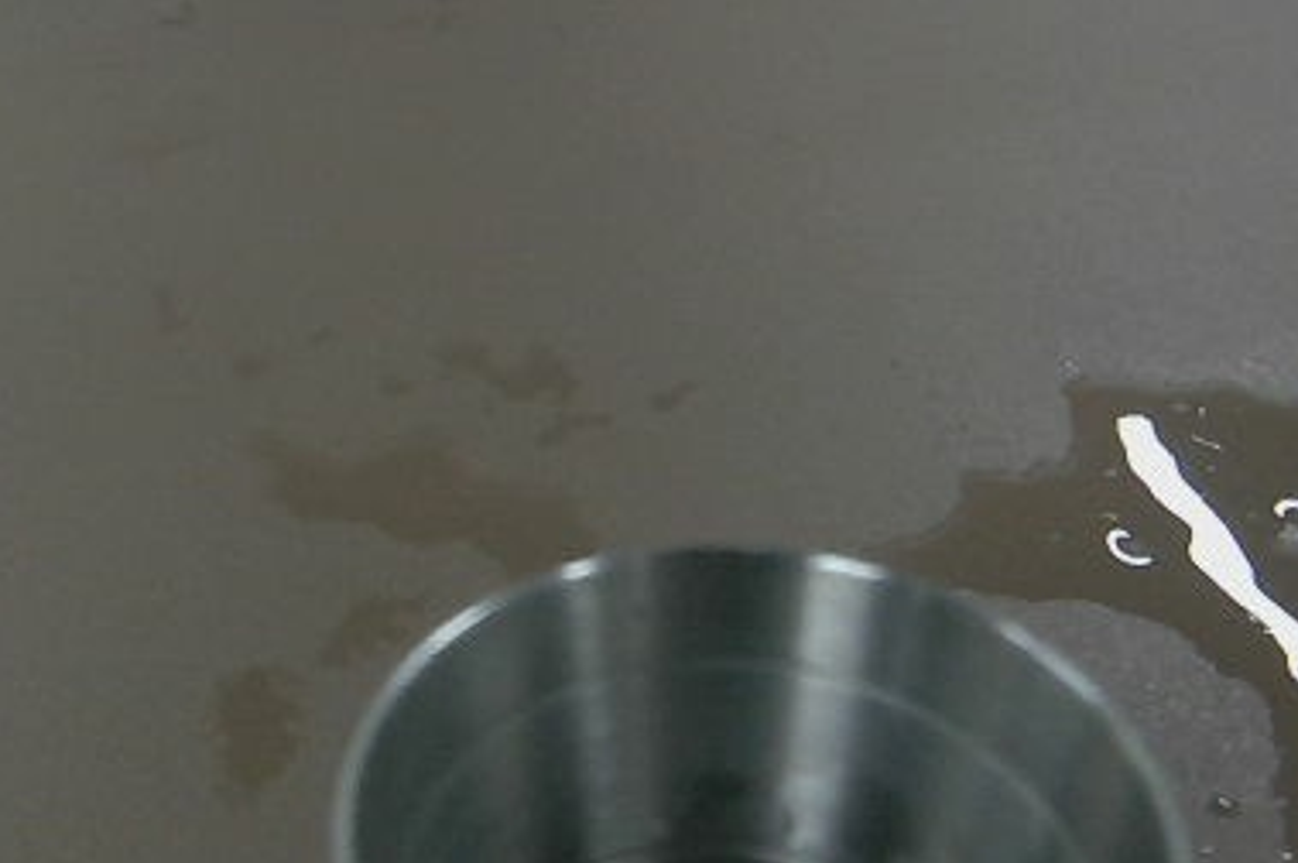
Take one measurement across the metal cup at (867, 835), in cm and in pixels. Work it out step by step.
Real size ~ 8.4 cm
Edges: (337, 835), (1183, 835)
Size in pixels = 1183 - 337 = 846 px
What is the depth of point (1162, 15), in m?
0.402
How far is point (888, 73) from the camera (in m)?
0.388
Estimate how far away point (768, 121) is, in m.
0.375
